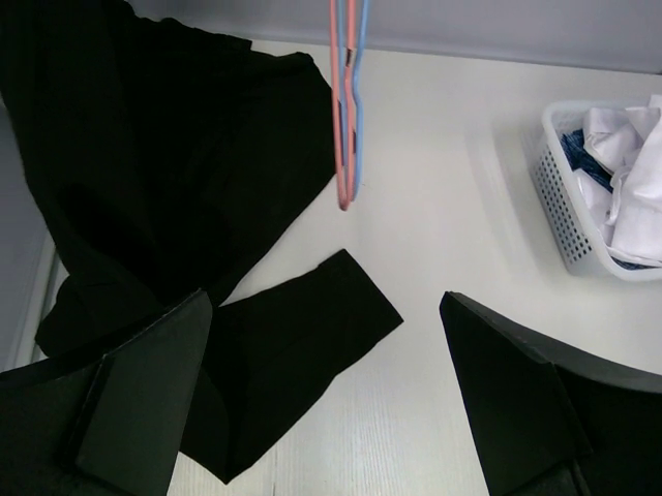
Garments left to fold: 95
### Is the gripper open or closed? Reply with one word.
Open

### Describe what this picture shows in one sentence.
A gripper's two dark jaws reach over a pale tabletop with black fabric spread on the left, a white perforated basket of white and dark blue cloth on the right, and pink and blue cords hanging at the top.

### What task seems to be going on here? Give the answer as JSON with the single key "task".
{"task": "handling or folding laundry"}

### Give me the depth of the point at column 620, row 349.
about 21.1 inches

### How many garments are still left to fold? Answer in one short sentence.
There are 95 garments left to fold.

